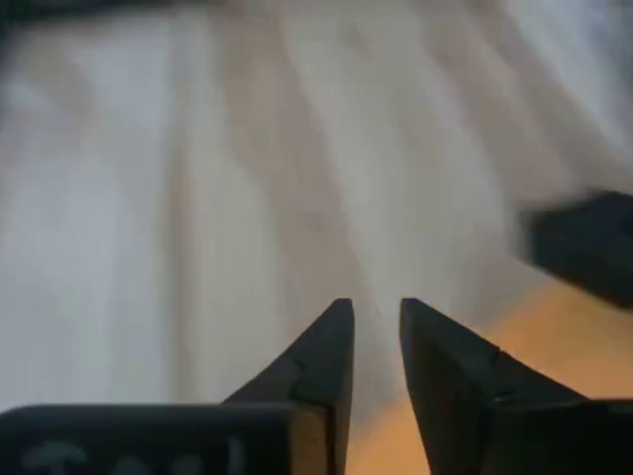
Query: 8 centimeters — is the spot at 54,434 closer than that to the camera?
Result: Yes.
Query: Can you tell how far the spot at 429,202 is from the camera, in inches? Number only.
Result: 9.6
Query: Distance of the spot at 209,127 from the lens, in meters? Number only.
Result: 0.288
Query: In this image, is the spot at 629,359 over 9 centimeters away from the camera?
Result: Yes.
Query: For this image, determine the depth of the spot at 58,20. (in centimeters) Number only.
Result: 36.6
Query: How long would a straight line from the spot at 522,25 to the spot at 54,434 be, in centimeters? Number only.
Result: 38.1
